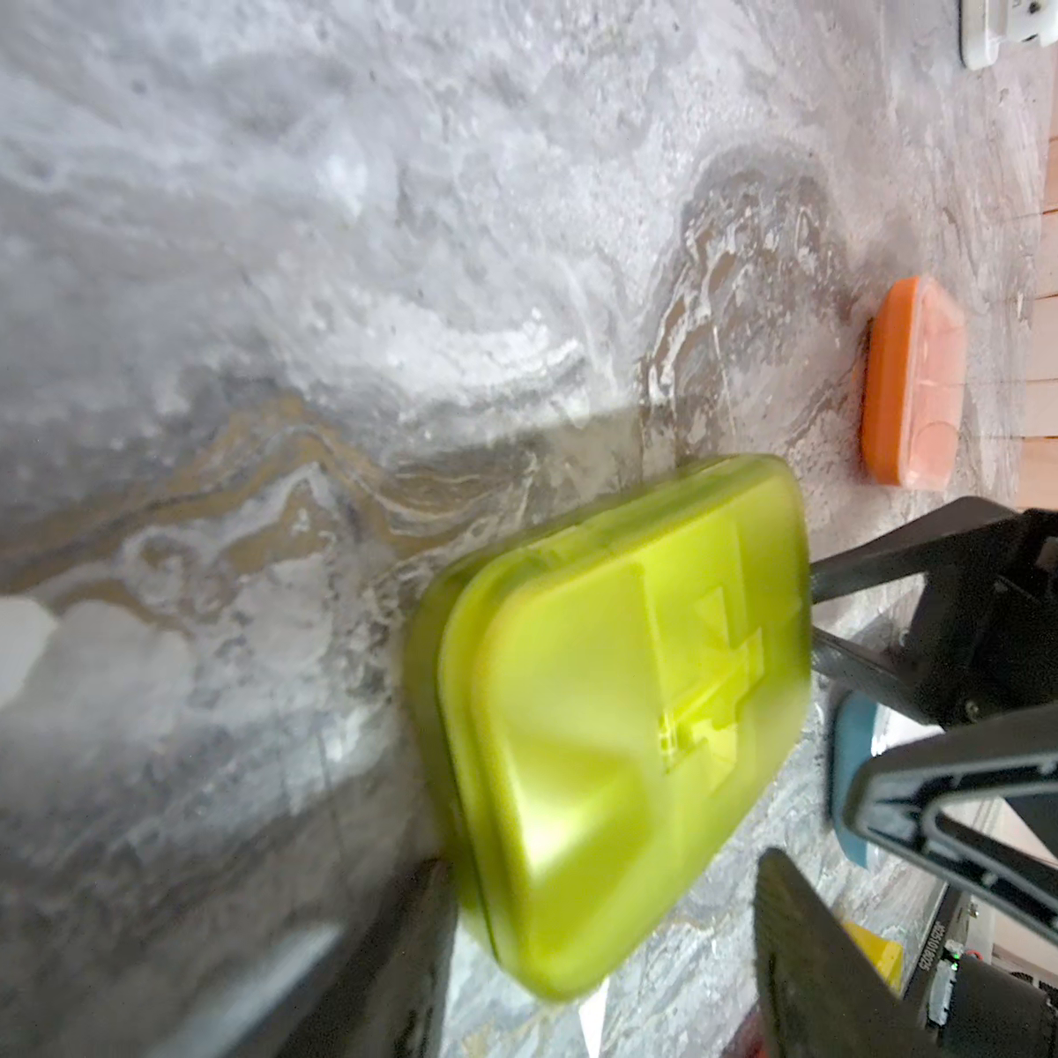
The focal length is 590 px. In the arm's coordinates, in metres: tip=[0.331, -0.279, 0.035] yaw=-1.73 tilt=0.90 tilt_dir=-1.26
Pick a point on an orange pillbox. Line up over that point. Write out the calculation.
Orange pillbox: at (913, 380)
Going straight down, the gripper lands at: (602, 876)
Offset right in the picture ≈ 0.157 m
Offset up in the picture ≈ 0.089 m
Picture right, in the arm's axes = (cos(yaw), sin(yaw)) = (cos(-1.73), sin(-1.73)) = (-0.159, -0.987)
Picture up, in the arm's axes = (-sin(yaw), cos(yaw)) = (0.987, -0.159)
Move = offset right × picture right + offset up × picture up = 0.157 × (-0.159, -0.987) + 0.089 × (0.987, -0.159) = (0.063, -0.169) m
New position = tip + move = (0.331, -0.279) + (0.063, -0.169) = (0.394, -0.448) m
Length of the move = √(0.063² + (-0.169)²) = 0.180 m
Lined up already (within 0.02 m)? 0.180 ≥ 0.02, so no
